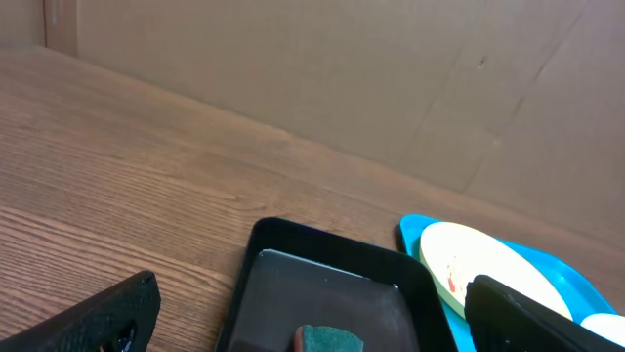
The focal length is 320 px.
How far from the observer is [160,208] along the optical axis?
0.340 meters

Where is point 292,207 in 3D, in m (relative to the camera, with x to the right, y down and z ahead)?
(-0.028, 0.041, 0.419)

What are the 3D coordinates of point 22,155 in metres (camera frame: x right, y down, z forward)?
(-0.315, -0.023, 0.340)

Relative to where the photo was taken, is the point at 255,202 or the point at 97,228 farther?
the point at 255,202

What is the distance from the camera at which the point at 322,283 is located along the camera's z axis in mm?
323

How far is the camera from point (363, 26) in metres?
0.532

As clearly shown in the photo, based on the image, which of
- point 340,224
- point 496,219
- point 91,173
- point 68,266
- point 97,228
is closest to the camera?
point 68,266

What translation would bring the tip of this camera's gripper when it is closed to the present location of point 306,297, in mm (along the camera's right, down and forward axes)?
(-6, 81, 206)

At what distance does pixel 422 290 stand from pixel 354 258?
7.4 cm

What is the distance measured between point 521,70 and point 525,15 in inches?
3.43

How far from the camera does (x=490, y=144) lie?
602 mm

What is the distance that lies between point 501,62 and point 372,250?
0.428 metres

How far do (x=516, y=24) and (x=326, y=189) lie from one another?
1.337ft

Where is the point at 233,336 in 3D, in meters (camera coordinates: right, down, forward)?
(-0.062, 0.125, 0.246)

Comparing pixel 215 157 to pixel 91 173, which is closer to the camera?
pixel 91 173

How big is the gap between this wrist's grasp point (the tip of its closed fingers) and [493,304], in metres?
0.050

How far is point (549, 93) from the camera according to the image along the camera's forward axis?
1.807 ft

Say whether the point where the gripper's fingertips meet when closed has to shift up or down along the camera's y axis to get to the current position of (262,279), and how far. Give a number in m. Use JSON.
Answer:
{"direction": "down", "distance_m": 0.064}

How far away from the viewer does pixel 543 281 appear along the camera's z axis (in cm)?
41.9

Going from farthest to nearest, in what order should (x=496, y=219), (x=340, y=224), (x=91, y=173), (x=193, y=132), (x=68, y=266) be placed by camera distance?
(x=496, y=219), (x=193, y=132), (x=340, y=224), (x=91, y=173), (x=68, y=266)

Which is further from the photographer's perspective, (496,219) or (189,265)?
(496,219)

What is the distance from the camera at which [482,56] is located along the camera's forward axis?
53.4 centimetres

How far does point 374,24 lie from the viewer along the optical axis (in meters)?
0.529

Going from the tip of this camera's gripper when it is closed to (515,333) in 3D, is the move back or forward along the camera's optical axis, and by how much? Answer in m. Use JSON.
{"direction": "back", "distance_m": 0.022}

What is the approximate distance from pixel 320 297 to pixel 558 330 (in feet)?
0.862

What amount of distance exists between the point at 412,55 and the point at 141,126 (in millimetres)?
453

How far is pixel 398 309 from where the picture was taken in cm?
32.5
